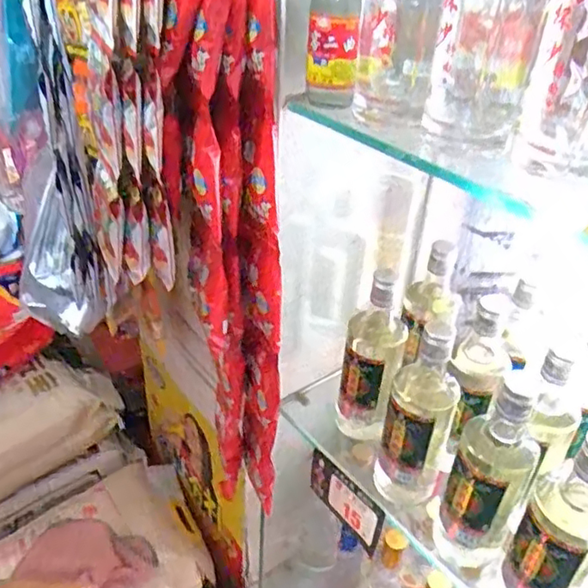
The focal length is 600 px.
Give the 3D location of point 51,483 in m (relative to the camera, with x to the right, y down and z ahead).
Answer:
(-0.455, 0.355, 1.116)

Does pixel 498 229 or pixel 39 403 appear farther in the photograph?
pixel 39 403

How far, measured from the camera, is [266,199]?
21.62 inches

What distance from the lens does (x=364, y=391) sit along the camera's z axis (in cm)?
67.2

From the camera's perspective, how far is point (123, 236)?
0.571 m

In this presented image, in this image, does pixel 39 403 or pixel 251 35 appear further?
pixel 39 403

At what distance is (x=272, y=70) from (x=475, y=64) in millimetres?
173

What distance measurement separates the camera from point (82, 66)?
1.971ft

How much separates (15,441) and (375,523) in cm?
67.7

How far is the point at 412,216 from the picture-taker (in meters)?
0.775

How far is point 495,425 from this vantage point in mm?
530

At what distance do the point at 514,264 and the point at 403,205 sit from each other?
6.31 inches

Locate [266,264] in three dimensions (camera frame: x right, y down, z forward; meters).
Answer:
(-0.028, -0.029, 0.588)

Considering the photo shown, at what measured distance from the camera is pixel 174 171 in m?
0.550

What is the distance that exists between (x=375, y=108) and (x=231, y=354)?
0.311 meters

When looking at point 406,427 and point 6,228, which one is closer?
point 406,427

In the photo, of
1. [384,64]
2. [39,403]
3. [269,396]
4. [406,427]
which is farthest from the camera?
[39,403]

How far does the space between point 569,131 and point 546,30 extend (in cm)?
6.7

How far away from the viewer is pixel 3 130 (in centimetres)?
165.3

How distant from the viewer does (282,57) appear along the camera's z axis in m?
0.508

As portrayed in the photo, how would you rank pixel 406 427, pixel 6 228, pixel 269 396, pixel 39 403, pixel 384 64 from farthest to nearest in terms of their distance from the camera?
pixel 6 228 > pixel 39 403 > pixel 269 396 > pixel 406 427 > pixel 384 64

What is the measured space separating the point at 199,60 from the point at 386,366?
36.2 cm

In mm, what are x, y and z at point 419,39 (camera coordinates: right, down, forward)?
(95, -193, 453)
